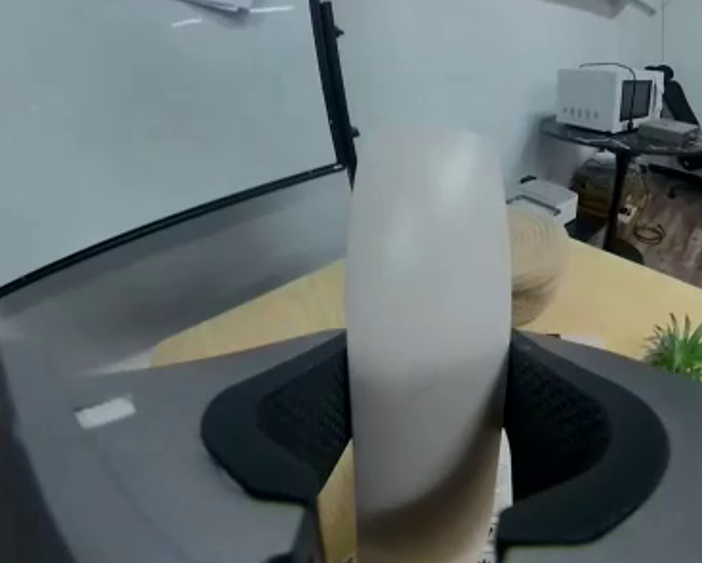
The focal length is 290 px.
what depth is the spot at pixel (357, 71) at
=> Around 28.6 in.
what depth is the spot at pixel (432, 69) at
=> Around 30.8 in.
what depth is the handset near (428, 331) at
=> Around 3.1 in.
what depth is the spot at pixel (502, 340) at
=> Around 3.2 in.
